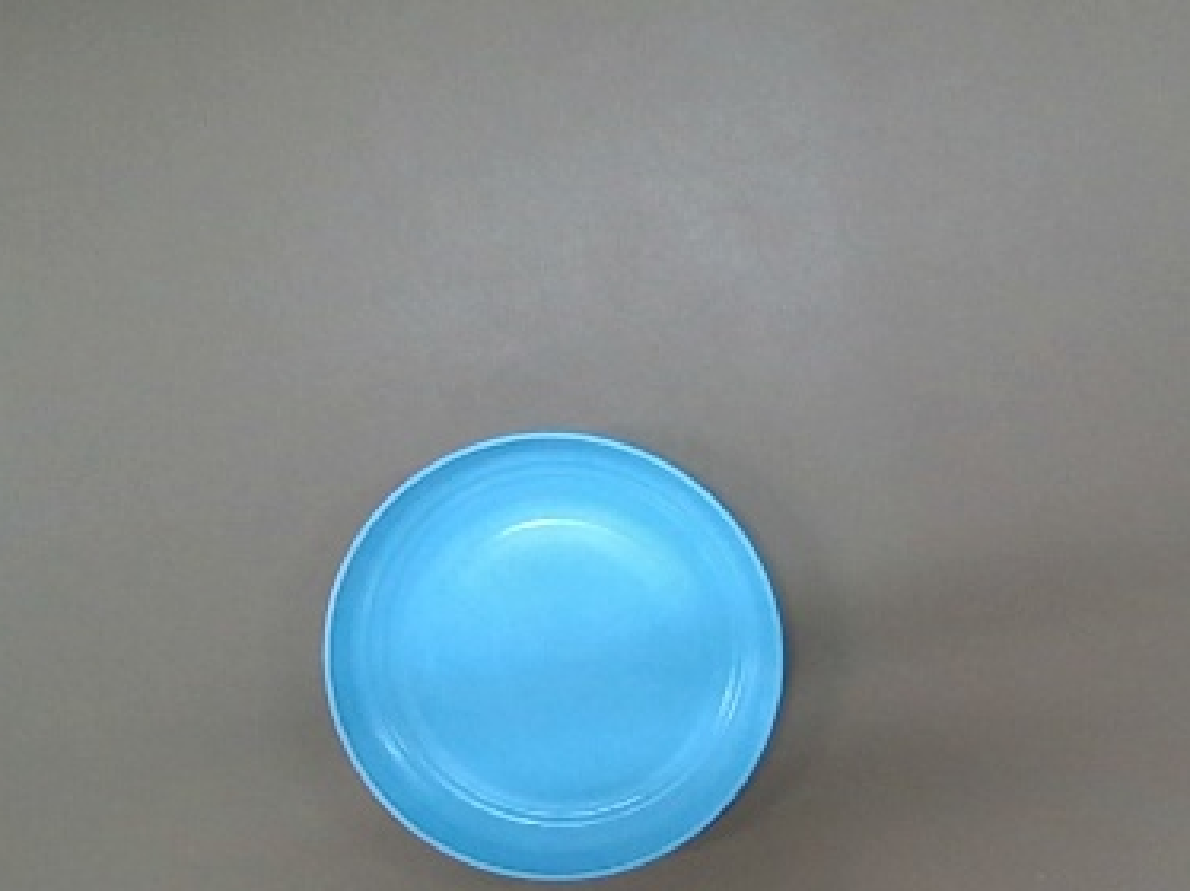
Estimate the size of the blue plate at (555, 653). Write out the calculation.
True span ≈ 19.9 cm
Opposite edges: (326, 657), (784, 657)
Apparent span = 784 − 326 = 458 px
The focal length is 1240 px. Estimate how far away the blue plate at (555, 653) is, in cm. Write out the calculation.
Distance = focal length × true span / apparent span = 1240 × 19.9 / 458 = 53.9 cm
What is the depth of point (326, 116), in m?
0.53
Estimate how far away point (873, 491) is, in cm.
55.0
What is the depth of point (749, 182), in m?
0.53
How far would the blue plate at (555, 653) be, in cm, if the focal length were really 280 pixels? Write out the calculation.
Distance = focal length × true span / apparent span = 280 × 19.9 / 458 = 12.2 cm
